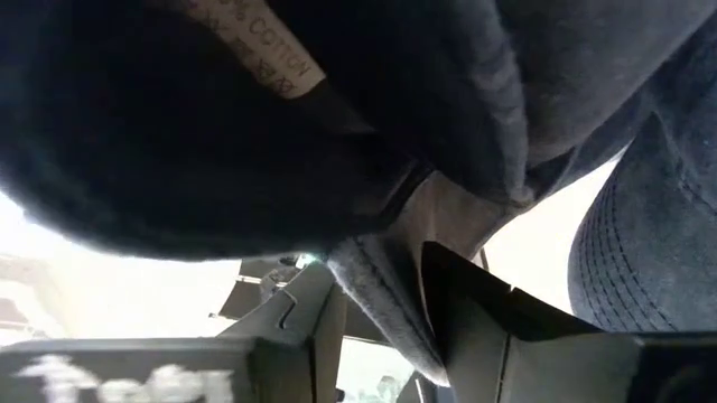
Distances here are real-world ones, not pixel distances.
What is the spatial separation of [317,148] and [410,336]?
0.052 metres

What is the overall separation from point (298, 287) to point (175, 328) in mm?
3727

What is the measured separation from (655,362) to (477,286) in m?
0.042

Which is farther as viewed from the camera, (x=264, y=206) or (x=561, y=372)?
(x=264, y=206)

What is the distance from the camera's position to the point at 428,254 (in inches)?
3.92

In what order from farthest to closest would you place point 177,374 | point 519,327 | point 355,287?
point 355,287, point 519,327, point 177,374

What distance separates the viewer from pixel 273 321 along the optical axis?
0.062 meters

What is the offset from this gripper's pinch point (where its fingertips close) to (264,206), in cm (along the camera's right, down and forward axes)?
(-2.8, -1.7, -3.8)

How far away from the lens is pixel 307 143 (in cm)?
7.7

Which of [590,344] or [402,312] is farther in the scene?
[402,312]

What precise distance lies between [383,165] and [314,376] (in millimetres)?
45

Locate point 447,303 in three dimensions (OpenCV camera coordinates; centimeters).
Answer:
(2.1, 2.5, 8.6)

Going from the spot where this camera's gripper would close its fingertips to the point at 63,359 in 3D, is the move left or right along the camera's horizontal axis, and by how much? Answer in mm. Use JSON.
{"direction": "left", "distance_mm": 37}

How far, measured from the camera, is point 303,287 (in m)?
0.076

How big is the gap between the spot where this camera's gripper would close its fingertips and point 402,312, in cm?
2.4

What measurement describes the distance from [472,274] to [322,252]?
0.035 metres

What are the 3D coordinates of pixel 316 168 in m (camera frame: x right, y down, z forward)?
(-0.008, -0.007, 0.077)

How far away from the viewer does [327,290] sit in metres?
0.075

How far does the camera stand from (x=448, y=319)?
0.086m

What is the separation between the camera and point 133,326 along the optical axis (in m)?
3.227

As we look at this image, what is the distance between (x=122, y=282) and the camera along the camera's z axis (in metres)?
3.350

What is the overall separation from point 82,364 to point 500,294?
0.218 ft

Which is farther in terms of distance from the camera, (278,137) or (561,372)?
(278,137)

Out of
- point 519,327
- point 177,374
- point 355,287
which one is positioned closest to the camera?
point 177,374

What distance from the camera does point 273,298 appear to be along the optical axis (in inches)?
2.76

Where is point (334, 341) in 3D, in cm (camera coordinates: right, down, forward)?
(-0.5, 3.1, 8.0)
